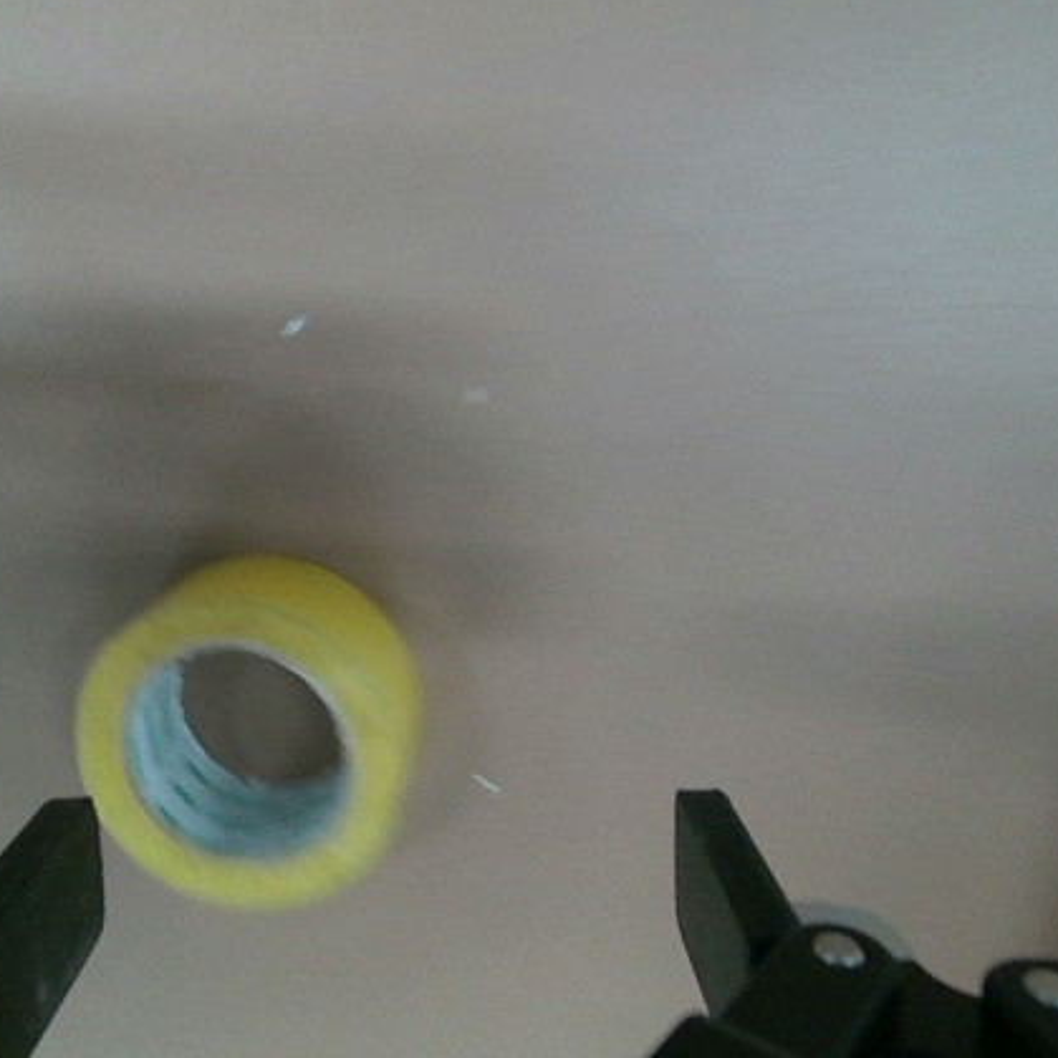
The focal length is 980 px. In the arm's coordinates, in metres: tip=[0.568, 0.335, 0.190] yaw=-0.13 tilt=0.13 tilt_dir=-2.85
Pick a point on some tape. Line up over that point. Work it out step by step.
Tape: at (220, 844)
Spot straight below the gripper: (476, 541)
Error right in the picture ≈ -0.082 m
Error up in the picture ≈ -0.095 m
Picture right, in the arm's axes = (cos(yaw), sin(yaw)) = (cos(-0.13), sin(-0.13)) = (0.992, -0.130)
Picture up, in the arm's axes = (-sin(yaw), cos(yaw)) = (0.130, 0.992)
Move = error right · picture right + error up · picture up = -0.082 · (0.992, -0.130) + (-0.095) · (0.130, 0.992) = (-0.094, -0.084) m
New position = tip + move = (0.568, 0.335) + (-0.094, -0.084) = (0.474, 0.251) m
Length of the move = √((-0.094)² + (-0.084)²) = 0.126 m
Lined up before the move (within 0.02 m)? 0.126 ≥ 0.02, so no
